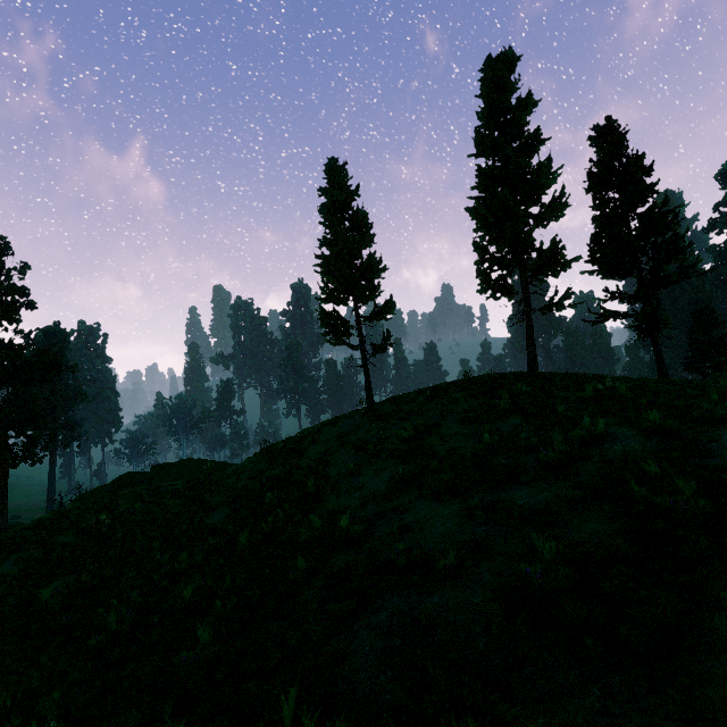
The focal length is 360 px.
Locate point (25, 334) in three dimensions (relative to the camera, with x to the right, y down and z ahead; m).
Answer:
(-32.34, -2.77, 34.78)

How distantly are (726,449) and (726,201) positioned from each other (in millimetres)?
102694

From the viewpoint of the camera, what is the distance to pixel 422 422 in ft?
43.2

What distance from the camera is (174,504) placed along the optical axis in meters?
15.9

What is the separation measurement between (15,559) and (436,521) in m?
13.6

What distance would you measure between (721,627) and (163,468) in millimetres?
26301

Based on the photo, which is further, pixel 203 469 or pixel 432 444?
pixel 203 469

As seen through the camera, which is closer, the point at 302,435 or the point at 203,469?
the point at 302,435

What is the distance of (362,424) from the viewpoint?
16562 mm

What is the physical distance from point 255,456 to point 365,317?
10244 millimetres

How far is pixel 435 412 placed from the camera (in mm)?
14102

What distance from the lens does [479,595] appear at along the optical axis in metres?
3.69

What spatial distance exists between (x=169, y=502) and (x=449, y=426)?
12.7 meters

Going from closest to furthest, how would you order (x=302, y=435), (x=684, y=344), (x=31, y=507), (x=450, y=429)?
(x=450, y=429), (x=302, y=435), (x=31, y=507), (x=684, y=344)

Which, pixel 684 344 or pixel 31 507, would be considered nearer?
pixel 31 507

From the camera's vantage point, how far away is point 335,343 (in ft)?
75.9

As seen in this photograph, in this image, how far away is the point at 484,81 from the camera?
18.9 m

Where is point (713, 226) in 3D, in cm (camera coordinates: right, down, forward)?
(7351, -2871, 7625)

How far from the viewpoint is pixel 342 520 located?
6.88 m

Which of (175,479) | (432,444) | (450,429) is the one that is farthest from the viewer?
(175,479)

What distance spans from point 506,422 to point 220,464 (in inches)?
761

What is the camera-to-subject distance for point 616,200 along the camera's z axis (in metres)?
21.5

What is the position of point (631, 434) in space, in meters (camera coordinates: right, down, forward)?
(5.51, 1.46, 7.49)
